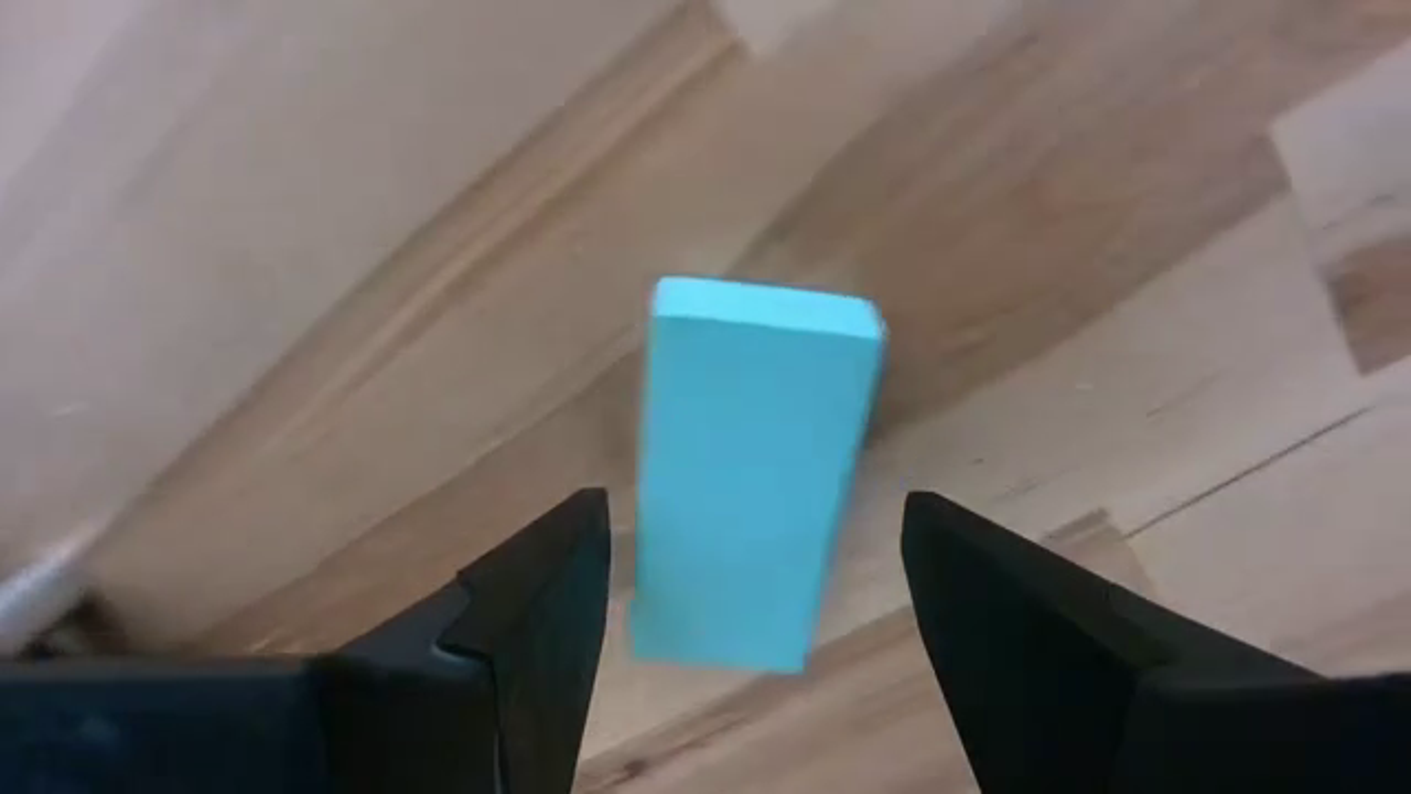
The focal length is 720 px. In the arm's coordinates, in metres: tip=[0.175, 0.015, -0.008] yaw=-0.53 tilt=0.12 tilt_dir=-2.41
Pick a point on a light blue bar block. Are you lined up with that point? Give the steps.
Light blue bar block: at (750, 477)
Going straight down, the gripper lands at: (776, 527)
Gap right in the picture ≈ -0.003 m
Gap up in the picture ≈ 0.012 m
Picture right, in the arm's axes = (cos(yaw), sin(yaw)) = (cos(-0.53), sin(-0.53)) = (0.863, -0.506)
Picture up, in the arm's axes = (-sin(yaw), cos(yaw)) = (0.506, 0.863)
Move = gap right × picture right + gap up × picture up = -0.003 × (0.863, -0.506) + 0.012 × (0.506, 0.863) = (0.003, 0.012) m
Target = tip + move = (0.175, 0.015) + (0.003, 0.012) = (0.178, 0.027) m
Distance to move = √(0.003² + 0.012²) = 0.012 m
Lined up (within 0.02 m)? 0.012 < 0.02, so yes
